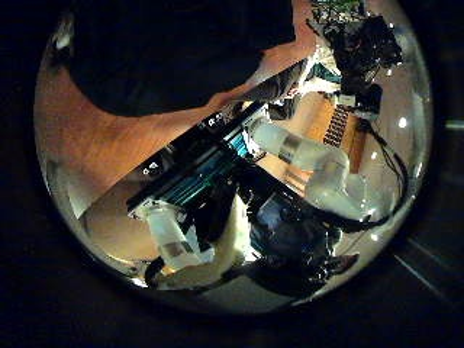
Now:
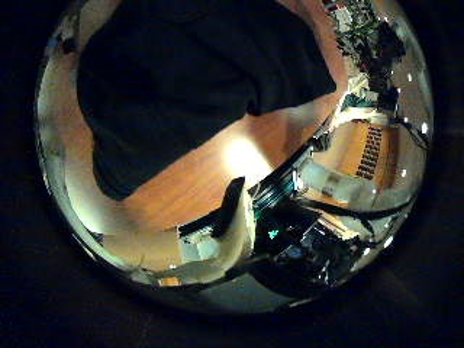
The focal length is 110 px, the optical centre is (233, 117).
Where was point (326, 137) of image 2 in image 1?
[289, 105]
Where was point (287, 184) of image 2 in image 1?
[238, 147]
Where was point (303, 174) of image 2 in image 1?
[257, 136]
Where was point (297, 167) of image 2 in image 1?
[249, 126]
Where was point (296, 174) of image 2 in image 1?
[248, 135]
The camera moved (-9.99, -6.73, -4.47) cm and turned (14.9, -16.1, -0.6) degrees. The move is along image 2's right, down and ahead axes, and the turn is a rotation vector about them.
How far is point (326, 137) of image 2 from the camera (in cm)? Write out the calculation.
Match in image 1: (289, 105)
Lens distortion: too large to triangulate
Depth ≈ 85.9 cm
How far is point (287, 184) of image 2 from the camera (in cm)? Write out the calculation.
Match in image 1: (238, 147)
Lens distortion: too large to triangulate
Depth ≈ 35.4 cm
